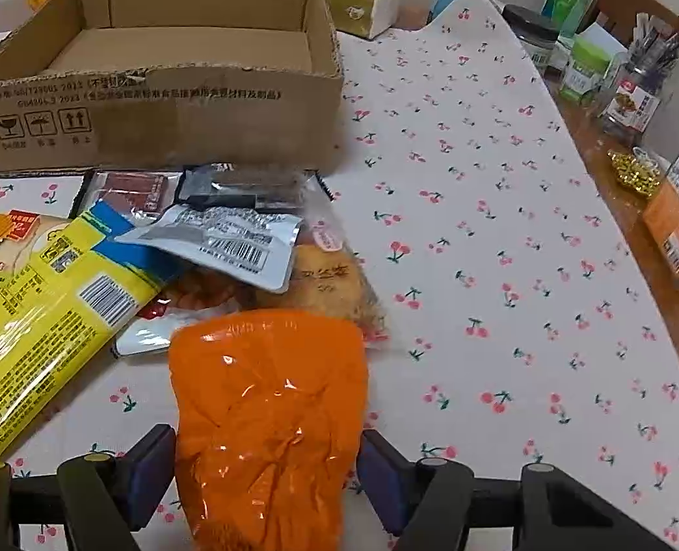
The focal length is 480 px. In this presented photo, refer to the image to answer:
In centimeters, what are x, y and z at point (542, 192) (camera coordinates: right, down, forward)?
(16.8, -7.0, 37.1)

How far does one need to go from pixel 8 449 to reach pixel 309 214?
0.683 feet

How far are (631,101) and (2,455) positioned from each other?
2.053ft

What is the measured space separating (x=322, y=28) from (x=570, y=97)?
0.335 metres

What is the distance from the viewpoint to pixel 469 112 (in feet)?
1.422

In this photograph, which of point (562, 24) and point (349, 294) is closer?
point (349, 294)

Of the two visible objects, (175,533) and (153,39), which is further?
(153,39)

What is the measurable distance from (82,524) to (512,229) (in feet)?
1.066

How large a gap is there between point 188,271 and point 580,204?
321 millimetres

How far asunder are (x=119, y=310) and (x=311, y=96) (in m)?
0.165

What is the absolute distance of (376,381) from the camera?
23.4 centimetres

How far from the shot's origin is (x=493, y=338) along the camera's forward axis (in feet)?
0.868

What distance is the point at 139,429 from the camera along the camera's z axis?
0.194m

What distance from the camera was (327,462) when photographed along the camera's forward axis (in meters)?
0.130

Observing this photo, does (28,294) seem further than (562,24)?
No

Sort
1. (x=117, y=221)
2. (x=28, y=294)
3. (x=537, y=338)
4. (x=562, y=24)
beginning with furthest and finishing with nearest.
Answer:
(x=562, y=24) > (x=537, y=338) > (x=117, y=221) > (x=28, y=294)

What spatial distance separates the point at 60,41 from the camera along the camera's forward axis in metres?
0.374

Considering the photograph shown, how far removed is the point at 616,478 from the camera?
0.727 ft

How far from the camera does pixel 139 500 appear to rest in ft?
0.300

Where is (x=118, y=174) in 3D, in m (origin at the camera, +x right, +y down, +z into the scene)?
(-0.143, -0.070, 0.292)

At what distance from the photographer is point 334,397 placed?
14.2 cm

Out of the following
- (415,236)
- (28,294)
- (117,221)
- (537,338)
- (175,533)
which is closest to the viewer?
(175,533)

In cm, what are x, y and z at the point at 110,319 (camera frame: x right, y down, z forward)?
(-10.2, 1.9, 20.0)
